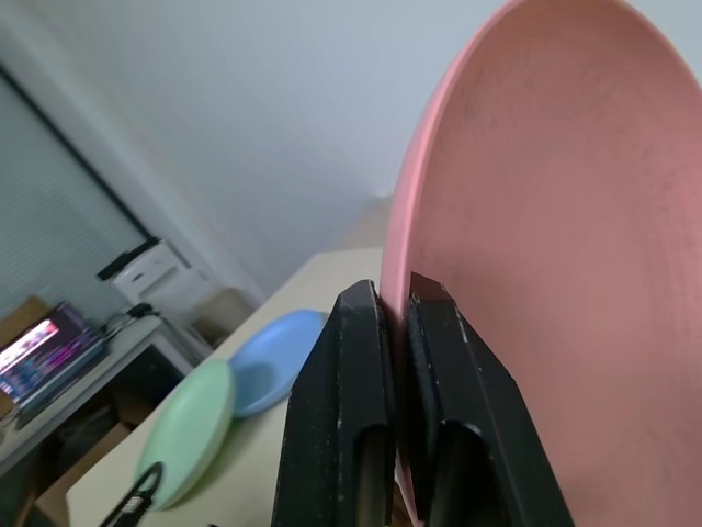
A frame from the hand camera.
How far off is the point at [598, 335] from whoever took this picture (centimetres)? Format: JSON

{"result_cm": 16}

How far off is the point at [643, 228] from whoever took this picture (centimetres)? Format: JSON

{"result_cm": 17}

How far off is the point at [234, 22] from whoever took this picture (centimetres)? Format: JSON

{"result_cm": 87}

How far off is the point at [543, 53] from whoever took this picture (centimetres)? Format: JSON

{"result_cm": 13}

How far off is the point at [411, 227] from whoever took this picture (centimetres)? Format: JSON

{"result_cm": 8}

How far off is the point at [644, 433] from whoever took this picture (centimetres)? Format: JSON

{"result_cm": 15}

